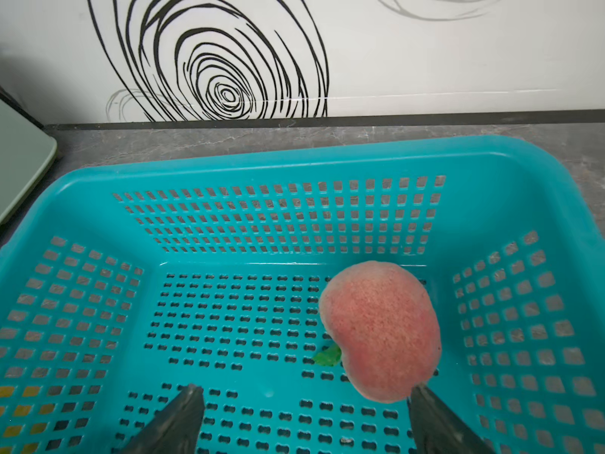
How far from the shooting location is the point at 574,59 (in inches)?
9.86

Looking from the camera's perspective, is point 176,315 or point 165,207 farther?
point 176,315

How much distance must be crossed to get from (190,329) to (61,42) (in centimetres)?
42.2

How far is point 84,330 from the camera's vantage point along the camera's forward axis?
8.15 inches

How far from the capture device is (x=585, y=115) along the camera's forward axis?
10.45 inches

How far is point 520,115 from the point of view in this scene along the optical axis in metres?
0.285

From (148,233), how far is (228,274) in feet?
0.267

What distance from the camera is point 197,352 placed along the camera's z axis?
224 millimetres

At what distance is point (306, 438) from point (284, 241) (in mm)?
138

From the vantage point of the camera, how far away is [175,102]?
40.1 cm

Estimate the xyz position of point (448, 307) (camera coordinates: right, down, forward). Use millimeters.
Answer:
(114, 59, 197)

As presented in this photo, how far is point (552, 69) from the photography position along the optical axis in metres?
0.261

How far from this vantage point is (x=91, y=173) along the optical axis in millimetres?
201

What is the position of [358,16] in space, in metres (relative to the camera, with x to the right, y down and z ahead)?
(0.059, -0.205, 0.264)

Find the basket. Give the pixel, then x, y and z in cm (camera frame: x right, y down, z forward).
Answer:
[225,314], at (-7.0, 7.5, 23.4)

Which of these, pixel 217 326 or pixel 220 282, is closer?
pixel 217 326

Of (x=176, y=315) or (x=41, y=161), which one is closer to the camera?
(x=176, y=315)

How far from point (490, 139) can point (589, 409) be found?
0.124 meters
